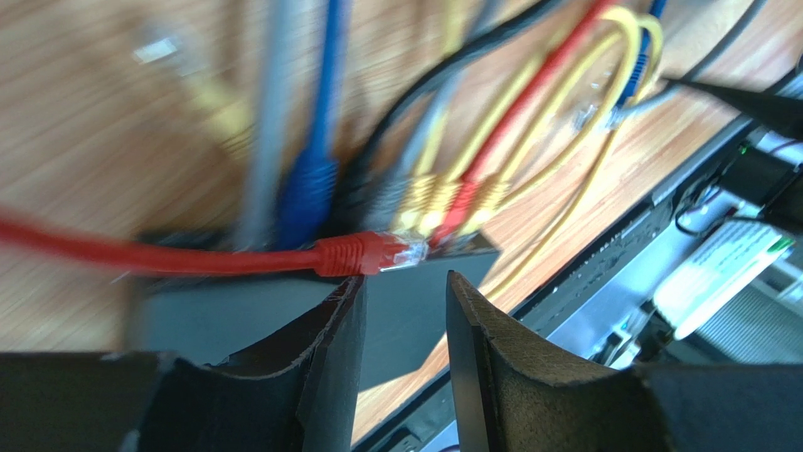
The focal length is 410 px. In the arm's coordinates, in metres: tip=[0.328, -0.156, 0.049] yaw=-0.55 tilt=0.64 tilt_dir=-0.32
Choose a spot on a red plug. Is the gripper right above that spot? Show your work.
Red plug: pixel (363, 252)
Going straight down, the gripper lands at: (393, 269)
Gap right in the image ~ -0.012 m
Gap up in the image ~ 0.016 m
Image right, in the arm's axes = (cos(yaw), sin(yaw)) = (cos(-0.55), sin(-0.55)) = (0.853, -0.523)
Image up, in the arm's axes = (-sin(yaw), cos(yaw)) = (0.523, 0.853)
Move = gap right * image right + gap up * image up = -0.012 * (0.853, -0.523) + 0.016 * (0.523, 0.853) = (-0.002, 0.020) m
New position = tip + move = (0.328, -0.156) + (-0.002, 0.020) = (0.326, -0.136) m
Length of the move = sqrt((-0.002)**2 + 0.020**2) = 0.02010 m
Lined up (within 0.02 m)? 0.02010 >= 0.02, so no
